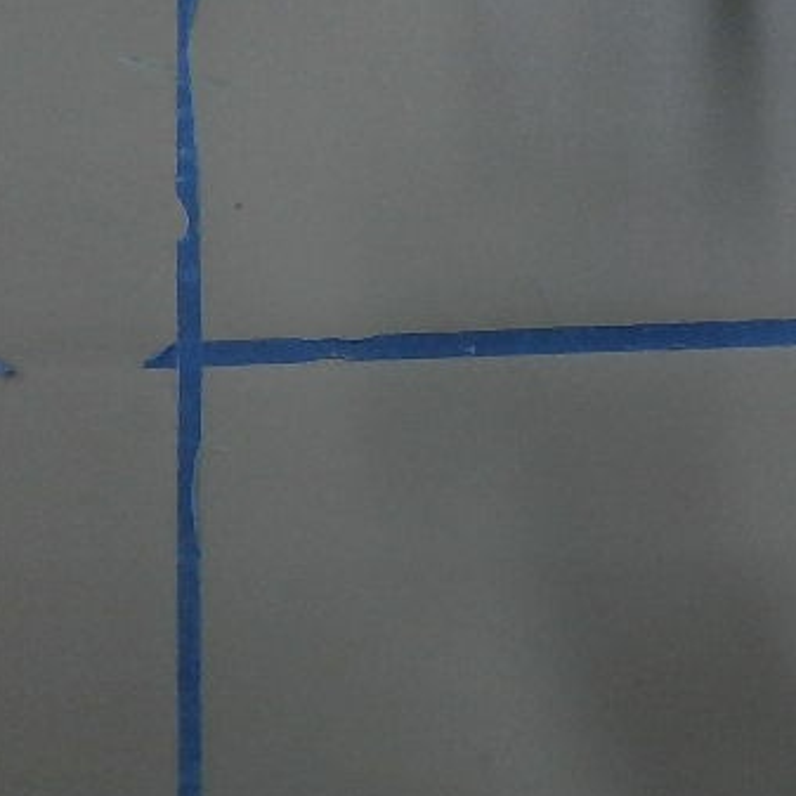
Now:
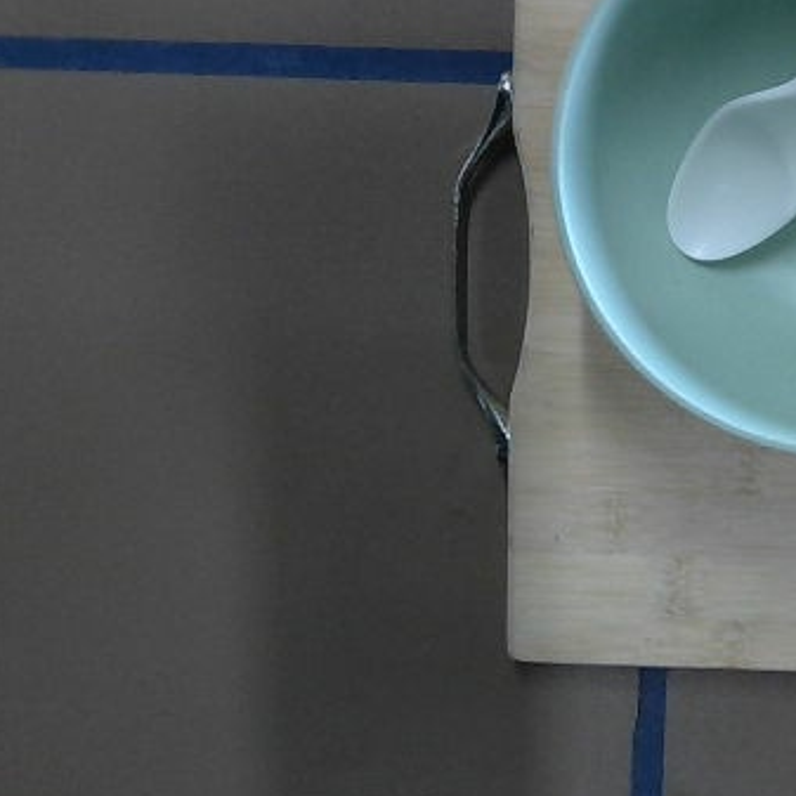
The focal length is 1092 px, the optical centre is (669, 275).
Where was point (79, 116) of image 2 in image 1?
[749, 386]
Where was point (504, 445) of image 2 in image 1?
out of view
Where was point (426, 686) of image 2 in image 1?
out of view
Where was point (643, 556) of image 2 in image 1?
out of view
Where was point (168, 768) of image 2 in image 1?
out of view
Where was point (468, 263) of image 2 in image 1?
out of view
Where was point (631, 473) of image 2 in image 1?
out of view
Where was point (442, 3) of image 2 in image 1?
out of view
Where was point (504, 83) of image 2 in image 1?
out of view
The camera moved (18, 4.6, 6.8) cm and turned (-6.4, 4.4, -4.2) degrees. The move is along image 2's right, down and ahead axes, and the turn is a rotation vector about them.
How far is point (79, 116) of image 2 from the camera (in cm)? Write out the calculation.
Same point in image 1: (749, 386)
Lens distortion: small
Without the rotation = (749, 386) rotated by (6.4, -4.4, 4.2) degrees = (661, 266)
Parallax in x = 661 - 79 = 582 px
Pixels from centre = 661 - 669 = -8 px
Depth = (focal length × move right - pixels from centre × move ahead) / parallax = (1092 × 18 - (-8) × 6.8) / 582 = (19656 - (-54.4)) / 582 = 19710.4 / 582 = 33.9 cm
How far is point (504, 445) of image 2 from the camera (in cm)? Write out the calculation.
Same point in image 1: out of view, so can't triangulate
Estimated depth ≈ 33.3 cm
